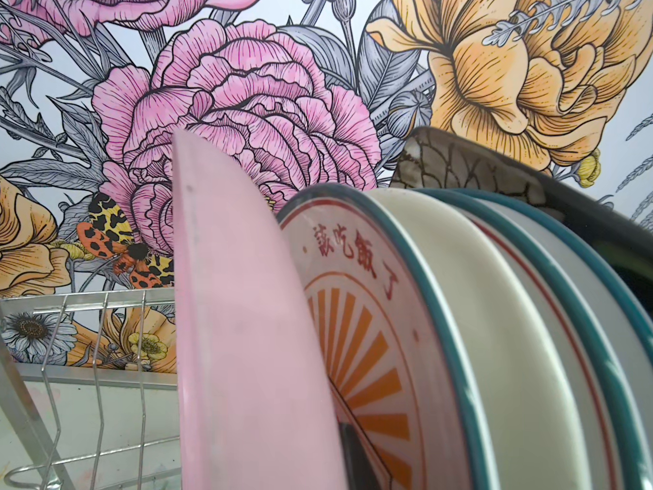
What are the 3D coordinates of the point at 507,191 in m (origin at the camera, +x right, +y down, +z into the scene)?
(0.077, -0.021, 0.144)

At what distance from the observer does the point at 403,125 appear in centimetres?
38.5

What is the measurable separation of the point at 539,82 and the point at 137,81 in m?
0.432

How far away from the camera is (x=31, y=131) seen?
344 millimetres

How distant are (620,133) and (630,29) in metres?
0.108

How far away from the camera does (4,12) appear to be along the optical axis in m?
0.293

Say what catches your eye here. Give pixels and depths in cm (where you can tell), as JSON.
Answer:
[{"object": "orange sunburst", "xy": [364, 341], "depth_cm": 12.3}, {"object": "pink plate", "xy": [239, 351]}]

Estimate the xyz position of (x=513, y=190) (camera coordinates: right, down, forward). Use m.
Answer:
(0.078, -0.021, 0.142)

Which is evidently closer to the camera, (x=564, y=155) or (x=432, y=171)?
(x=432, y=171)

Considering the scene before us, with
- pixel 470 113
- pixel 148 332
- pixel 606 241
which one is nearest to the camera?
pixel 606 241

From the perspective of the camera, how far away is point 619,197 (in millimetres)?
462

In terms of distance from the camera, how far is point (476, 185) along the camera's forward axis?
0.158 meters

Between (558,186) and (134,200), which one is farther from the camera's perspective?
(134,200)

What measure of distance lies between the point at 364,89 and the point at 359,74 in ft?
0.050

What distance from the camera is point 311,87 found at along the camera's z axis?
355 mm

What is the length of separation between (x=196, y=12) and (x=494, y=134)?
346 millimetres

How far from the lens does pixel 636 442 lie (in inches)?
3.04

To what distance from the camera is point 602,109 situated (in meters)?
0.399
